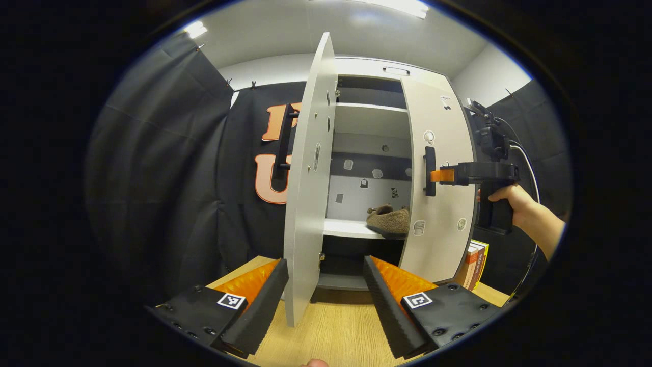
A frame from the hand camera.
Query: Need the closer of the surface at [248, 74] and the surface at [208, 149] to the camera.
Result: The surface at [208, 149].
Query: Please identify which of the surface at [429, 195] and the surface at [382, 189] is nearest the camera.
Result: The surface at [429, 195] is closer to the camera.
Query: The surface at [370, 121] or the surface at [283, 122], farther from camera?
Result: The surface at [370, 121], I'd say.
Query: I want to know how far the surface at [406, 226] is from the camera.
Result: The surface at [406, 226] sits about 37.5 centimetres away.
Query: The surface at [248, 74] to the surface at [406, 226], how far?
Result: Around 179.3 centimetres, point to point.
